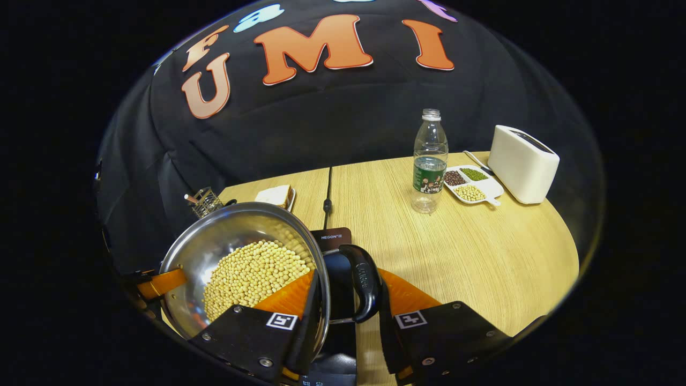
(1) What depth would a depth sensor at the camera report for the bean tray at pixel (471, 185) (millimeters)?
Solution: 336
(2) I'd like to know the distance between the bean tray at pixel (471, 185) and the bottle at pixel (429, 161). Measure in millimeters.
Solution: 196
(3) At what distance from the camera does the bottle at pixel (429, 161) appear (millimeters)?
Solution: 253
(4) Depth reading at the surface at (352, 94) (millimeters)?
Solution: 452
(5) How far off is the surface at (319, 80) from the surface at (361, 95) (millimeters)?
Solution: 146
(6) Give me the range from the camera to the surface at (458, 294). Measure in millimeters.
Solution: 172
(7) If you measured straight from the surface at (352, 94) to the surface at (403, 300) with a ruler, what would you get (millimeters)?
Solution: 577
